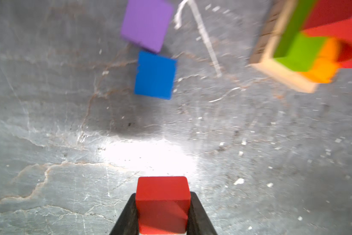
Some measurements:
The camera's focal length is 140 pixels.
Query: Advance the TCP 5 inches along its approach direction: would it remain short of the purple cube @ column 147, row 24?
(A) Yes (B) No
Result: B
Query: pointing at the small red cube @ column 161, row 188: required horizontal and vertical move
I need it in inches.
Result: left by 0.0 inches, up by 0.7 inches
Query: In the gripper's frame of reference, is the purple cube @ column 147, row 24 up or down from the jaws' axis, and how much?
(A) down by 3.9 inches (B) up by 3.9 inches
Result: B
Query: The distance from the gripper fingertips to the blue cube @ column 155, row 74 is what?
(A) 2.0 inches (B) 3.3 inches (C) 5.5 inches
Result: B
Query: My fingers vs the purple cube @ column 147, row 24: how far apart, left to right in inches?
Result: left by 0.4 inches
